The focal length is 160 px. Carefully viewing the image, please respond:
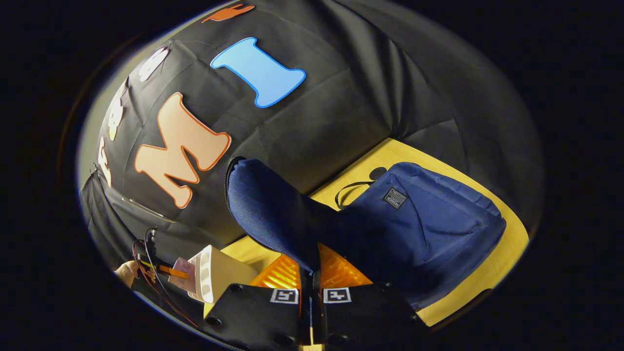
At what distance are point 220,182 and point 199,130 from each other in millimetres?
195

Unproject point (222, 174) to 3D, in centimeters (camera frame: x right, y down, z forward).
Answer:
(-27.4, -1.8, 42.0)

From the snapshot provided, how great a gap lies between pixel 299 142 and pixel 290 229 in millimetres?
353

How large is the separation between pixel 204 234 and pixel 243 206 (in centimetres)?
68.3

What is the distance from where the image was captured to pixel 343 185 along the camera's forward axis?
0.466m

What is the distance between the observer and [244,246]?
0.546 metres

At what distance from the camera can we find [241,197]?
0.107m

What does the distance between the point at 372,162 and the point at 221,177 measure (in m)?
0.474

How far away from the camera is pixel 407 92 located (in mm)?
378

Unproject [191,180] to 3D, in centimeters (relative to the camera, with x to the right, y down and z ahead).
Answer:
(-39.1, 0.4, 39.9)

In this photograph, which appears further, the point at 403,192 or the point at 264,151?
the point at 264,151

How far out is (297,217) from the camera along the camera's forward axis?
129 millimetres

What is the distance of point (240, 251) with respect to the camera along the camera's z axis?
1.755ft

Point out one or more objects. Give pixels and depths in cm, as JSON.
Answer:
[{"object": "schoolbag", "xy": [419, 229], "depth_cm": 20.3}]

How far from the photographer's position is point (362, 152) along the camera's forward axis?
50.0cm

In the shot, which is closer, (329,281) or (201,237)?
(329,281)

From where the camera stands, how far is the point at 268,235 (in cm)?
9.9

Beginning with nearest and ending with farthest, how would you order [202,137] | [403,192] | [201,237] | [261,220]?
1. [261,220]
2. [403,192]
3. [202,137]
4. [201,237]
